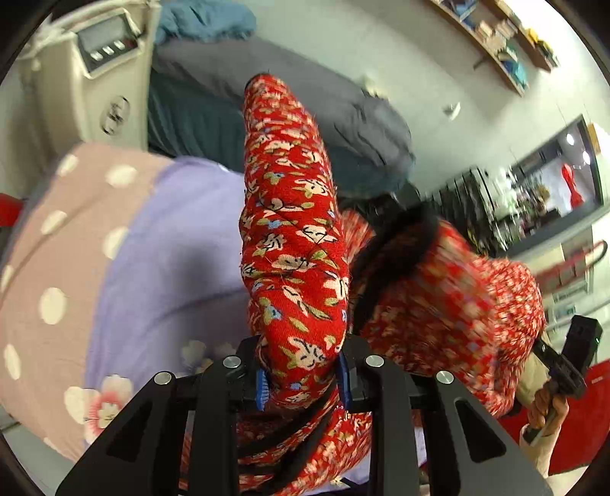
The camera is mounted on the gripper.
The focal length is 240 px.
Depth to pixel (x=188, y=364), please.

333 millimetres.

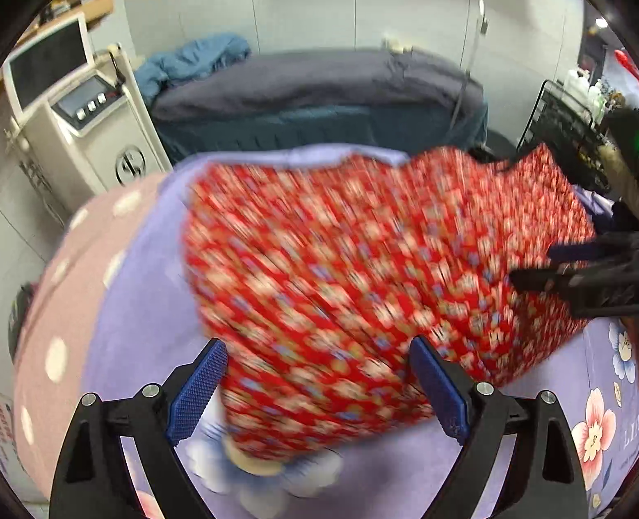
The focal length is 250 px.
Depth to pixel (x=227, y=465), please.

157 millimetres.

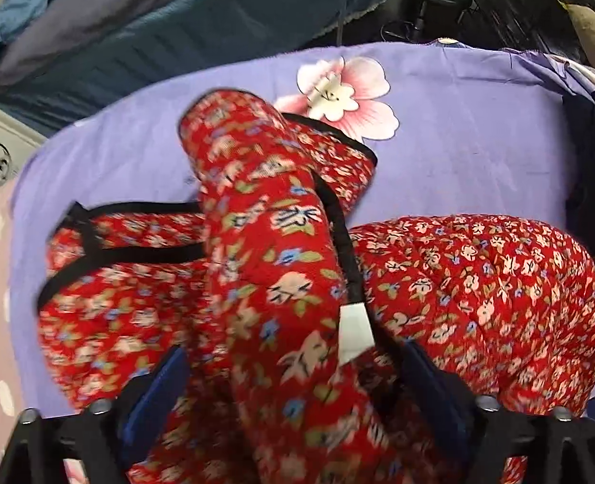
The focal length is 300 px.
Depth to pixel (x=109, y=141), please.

327 millimetres.

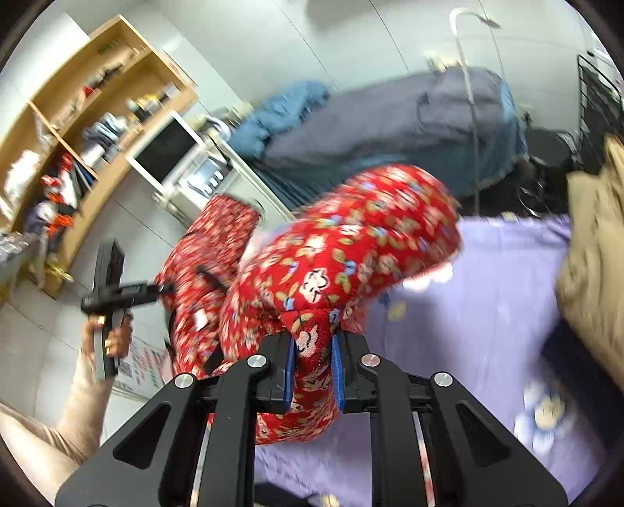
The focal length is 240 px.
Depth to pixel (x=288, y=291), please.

103 millimetres.

